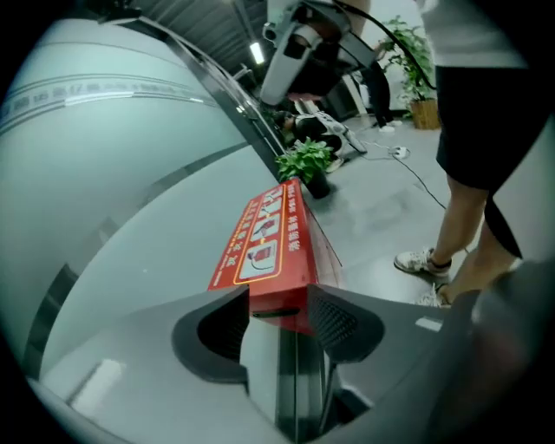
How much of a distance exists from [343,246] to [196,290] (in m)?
0.803

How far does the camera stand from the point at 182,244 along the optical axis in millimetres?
286

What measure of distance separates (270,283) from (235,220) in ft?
1.305

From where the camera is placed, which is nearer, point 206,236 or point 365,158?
point 206,236

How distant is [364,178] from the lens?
1067 mm

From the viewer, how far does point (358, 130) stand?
2.007 meters

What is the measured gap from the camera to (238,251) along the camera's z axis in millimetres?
235

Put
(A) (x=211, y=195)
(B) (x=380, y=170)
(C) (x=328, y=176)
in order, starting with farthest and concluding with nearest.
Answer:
(C) (x=328, y=176) > (B) (x=380, y=170) > (A) (x=211, y=195)

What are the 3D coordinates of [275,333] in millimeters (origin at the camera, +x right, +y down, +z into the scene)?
(-10, 417, 391)

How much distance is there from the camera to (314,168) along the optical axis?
3.032 ft

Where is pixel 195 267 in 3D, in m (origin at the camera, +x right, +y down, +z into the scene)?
(-0.209, 0.120, 0.288)

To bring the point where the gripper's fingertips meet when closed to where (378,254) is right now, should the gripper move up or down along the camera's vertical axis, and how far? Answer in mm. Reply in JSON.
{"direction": "down", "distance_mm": 140}

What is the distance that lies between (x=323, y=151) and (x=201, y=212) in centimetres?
90.9

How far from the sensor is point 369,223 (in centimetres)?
76.4

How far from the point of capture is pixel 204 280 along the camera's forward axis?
11.43 inches

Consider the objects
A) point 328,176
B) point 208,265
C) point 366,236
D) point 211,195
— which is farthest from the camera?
point 328,176

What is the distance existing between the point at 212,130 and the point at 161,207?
653mm

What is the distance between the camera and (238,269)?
199mm

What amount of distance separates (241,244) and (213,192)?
332 millimetres

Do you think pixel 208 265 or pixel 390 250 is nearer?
pixel 208 265

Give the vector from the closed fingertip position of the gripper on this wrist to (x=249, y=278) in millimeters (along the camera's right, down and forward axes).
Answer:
(-49, 30, 64)

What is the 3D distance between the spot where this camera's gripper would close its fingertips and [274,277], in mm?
54

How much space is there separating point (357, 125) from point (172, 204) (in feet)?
11.567

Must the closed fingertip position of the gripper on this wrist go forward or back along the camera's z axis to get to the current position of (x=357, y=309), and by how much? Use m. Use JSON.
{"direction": "back", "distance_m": 0.060}

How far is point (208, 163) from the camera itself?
20.26 inches

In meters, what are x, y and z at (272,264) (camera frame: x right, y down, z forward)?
(-0.008, 0.062, 0.175)

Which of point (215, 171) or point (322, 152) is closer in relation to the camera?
point (215, 171)
